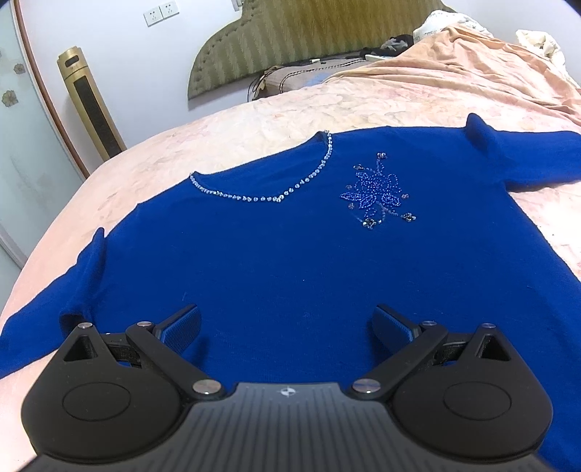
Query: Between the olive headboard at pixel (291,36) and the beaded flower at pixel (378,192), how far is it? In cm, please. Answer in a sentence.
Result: Between the beaded flower at pixel (378,192) and the olive headboard at pixel (291,36), the distance is 135.8 centimeters.
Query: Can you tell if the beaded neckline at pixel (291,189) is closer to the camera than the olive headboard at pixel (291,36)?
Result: Yes
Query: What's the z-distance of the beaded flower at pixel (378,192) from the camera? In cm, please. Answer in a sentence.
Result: As far as I can tell, the beaded flower at pixel (378,192) is 24.8 centimeters from the camera.
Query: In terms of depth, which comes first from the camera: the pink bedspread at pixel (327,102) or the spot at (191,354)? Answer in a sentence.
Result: Between the pink bedspread at pixel (327,102) and the spot at (191,354), the one closer to the camera is the spot at (191,354).
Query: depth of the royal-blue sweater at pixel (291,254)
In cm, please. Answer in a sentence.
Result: The royal-blue sweater at pixel (291,254) lies at roughly 21.6 centimeters from the camera.
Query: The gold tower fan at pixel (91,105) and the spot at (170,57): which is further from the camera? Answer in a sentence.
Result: Of the gold tower fan at pixel (91,105) and the spot at (170,57), the more distant from the viewpoint is the spot at (170,57).
